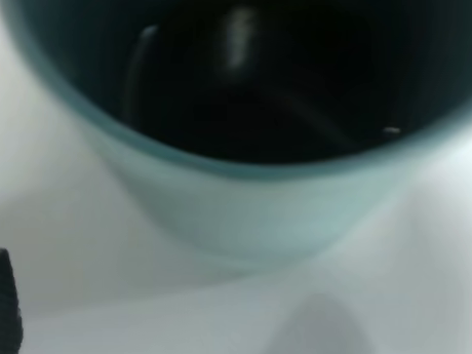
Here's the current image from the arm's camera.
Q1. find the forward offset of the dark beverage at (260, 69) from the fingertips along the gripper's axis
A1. 9.3 centimetres

